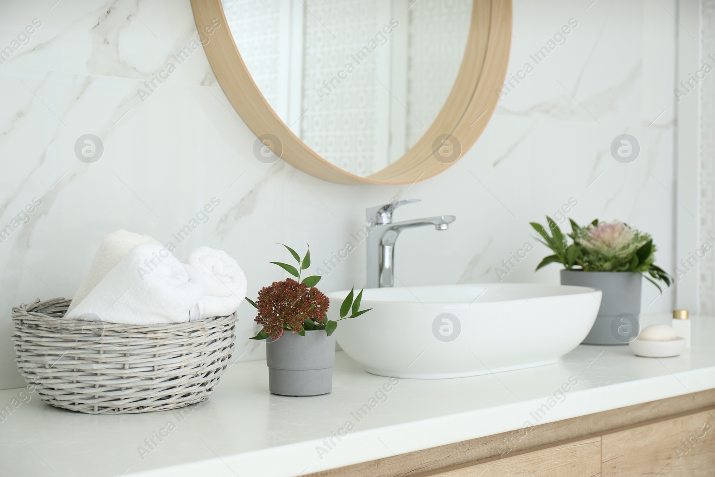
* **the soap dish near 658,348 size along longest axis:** 0.10 meters
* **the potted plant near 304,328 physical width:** 0.20 meters
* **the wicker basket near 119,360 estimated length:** 0.31 meters
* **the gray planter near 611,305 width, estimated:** 0.16 meters
